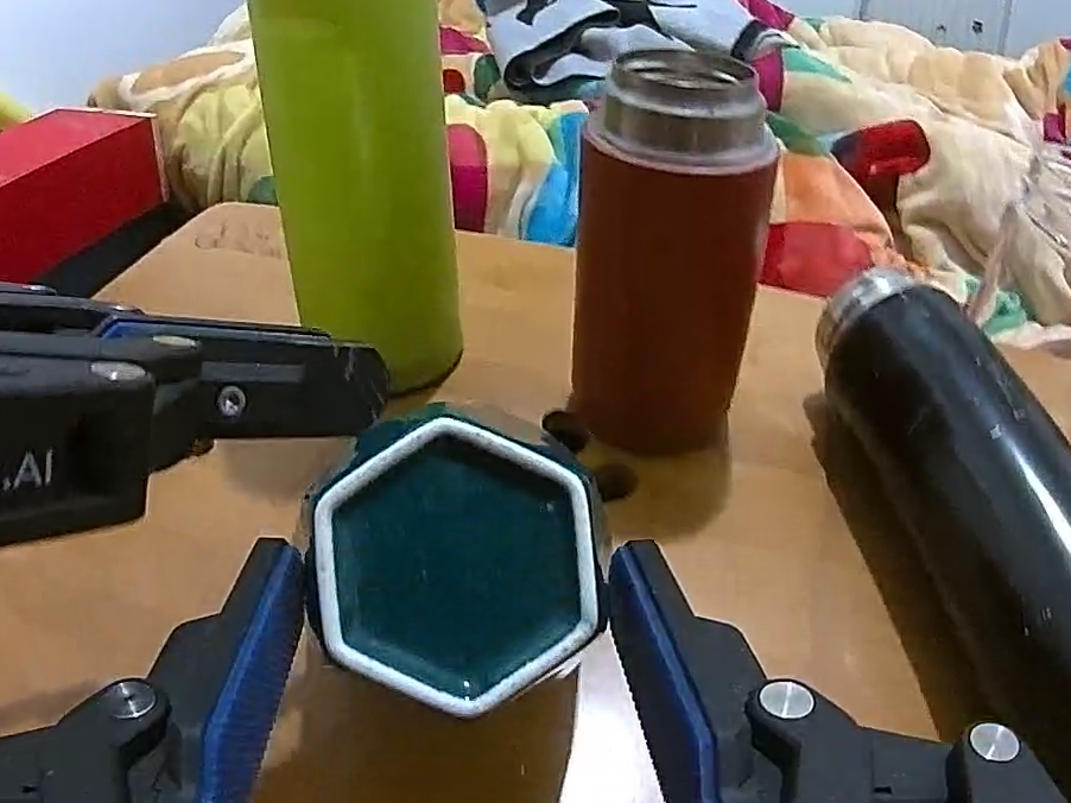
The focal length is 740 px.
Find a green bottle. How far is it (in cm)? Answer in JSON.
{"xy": [342, 0], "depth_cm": 19.1}
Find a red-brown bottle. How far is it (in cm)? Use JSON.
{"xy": [678, 145], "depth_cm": 18.2}
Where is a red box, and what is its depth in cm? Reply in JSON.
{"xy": [25, 203], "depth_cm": 50.8}
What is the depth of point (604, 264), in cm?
21.5
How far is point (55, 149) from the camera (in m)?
0.546
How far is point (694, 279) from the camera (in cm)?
20.3
